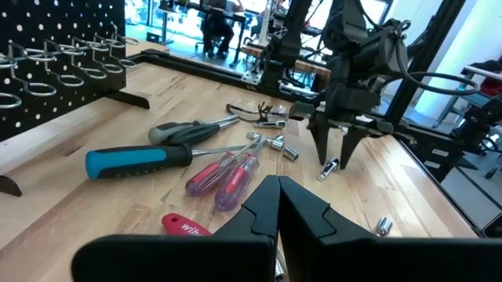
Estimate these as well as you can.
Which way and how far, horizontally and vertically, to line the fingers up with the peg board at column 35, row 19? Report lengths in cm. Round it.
Correction is 25 centimetres left and 9 centimetres up.
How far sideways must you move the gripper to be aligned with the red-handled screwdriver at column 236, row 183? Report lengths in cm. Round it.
Probably 3 centimetres left.
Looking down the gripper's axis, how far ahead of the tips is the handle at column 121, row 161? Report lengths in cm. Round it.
Roughly 17 centimetres.
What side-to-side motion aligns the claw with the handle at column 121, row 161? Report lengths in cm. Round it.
16 centimetres left or so.
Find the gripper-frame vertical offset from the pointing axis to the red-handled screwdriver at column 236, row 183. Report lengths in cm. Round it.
It's 11 centimetres down in the gripper's frame.
